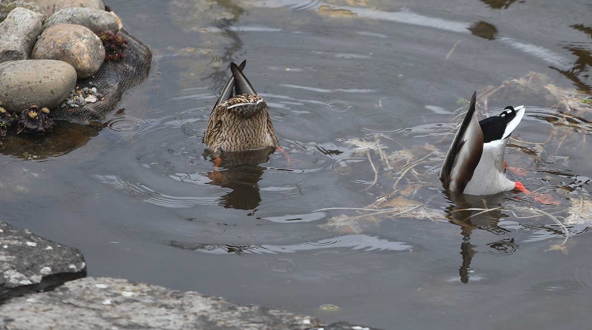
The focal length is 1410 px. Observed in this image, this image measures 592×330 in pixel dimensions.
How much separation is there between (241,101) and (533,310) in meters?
3.71

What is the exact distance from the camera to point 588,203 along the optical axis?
1039 cm

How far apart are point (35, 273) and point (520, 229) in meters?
3.78

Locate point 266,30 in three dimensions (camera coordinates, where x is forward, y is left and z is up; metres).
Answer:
(15.67, 0.33, 1.49)

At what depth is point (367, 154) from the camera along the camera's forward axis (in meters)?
11.8

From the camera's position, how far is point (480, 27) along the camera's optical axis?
15.7 m

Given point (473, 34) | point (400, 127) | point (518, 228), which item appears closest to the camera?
point (518, 228)

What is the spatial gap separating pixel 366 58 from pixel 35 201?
523cm

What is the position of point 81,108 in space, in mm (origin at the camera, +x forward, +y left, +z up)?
(12855, 1935, 513)

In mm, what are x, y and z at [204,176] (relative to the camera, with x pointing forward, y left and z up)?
(11402, 735, -93)

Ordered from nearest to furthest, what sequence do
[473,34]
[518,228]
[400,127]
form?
[518,228] → [400,127] → [473,34]

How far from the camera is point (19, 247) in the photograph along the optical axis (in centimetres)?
809

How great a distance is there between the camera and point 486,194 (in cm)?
1063

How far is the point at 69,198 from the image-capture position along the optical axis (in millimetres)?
10436

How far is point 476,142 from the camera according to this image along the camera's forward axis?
9.86 metres

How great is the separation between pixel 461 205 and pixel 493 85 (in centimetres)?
341

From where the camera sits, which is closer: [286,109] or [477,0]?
[286,109]

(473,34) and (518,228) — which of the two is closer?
(518,228)

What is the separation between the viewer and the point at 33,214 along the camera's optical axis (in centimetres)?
997

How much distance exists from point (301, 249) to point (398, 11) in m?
7.33

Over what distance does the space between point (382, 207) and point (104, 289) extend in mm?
3256

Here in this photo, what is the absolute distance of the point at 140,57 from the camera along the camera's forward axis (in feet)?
47.6

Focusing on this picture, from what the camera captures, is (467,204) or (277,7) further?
(277,7)
